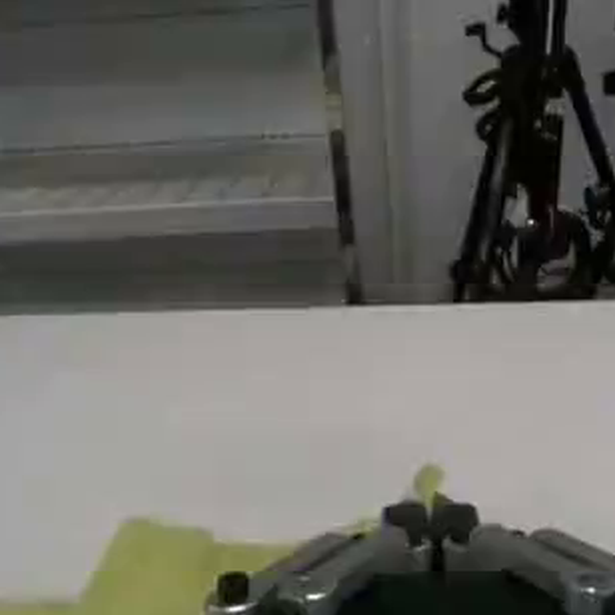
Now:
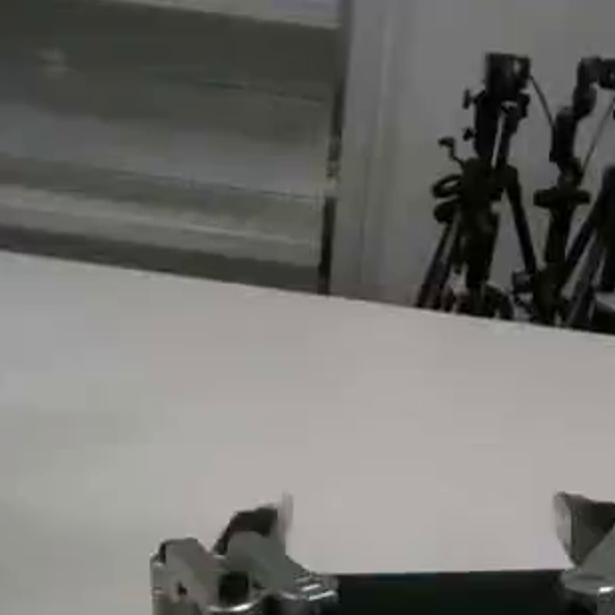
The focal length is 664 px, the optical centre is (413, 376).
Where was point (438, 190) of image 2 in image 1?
[471, 96]
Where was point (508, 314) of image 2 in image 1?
[584, 245]
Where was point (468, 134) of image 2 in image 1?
[502, 14]
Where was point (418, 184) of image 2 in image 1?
[447, 94]
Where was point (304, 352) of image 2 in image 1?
[331, 445]
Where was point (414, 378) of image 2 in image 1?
[527, 471]
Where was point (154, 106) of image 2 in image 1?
[112, 57]
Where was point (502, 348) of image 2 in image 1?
out of view
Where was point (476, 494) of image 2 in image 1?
out of view
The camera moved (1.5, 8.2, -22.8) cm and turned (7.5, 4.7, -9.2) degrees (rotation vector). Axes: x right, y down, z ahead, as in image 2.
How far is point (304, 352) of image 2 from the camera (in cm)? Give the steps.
Match in image 1: (331, 445)
Lens distortion: small
Without the rotation = (331, 445) rotated by (-7.5, -4.7, 9.2) degrees = (255, 517)
Parallax in y = 517 − 352 = 165 px
Pixels from centre = 517 − 376 = 141 px
Depth = (focal length × move down − pixels from centre × move ahead) ÷ parallax = (664 × 8.2 − 141 × (-22.8)) ÷ 165 = (5444.8 − (-3214.8)) ÷ 165 = 8659.6 ÷ 165 = 52.5 cm
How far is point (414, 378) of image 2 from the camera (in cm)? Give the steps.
Match in image 1: (527, 471)
Lens distortion: small
Without the rotation = (527, 471) rotated by (-7.5, -4.7, 9.2) degrees = (450, 573)
Parallax in y = 573 − 378 = 195 px
Pixels from centre = 573 − 376 = 197 px
Depth = (focal length × move down − pixels from centre × move ahead) ÷ parallax = (664 × 8.2 − 197 × (-22.8)) ÷ 195 = (5444.8 − (-4491.6)) ÷ 195 = 9936.4 ÷ 195 = 51.0 cm
